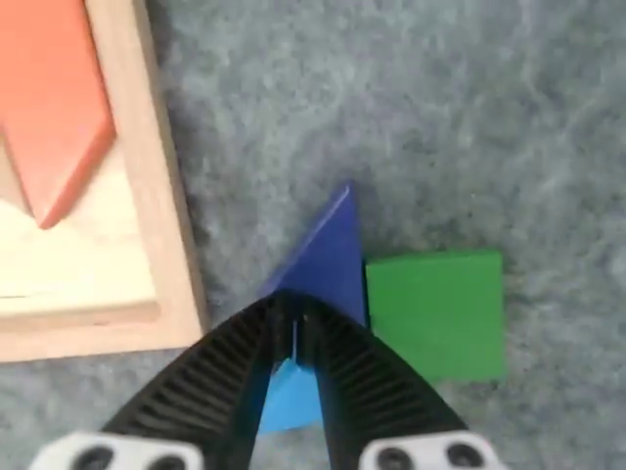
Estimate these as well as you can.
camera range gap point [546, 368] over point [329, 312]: 2.1 cm.
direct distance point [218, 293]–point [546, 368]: 9.8 cm.
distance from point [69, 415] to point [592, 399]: 15.9 cm.
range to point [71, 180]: 10.4 cm.
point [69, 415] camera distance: 13.6 cm.
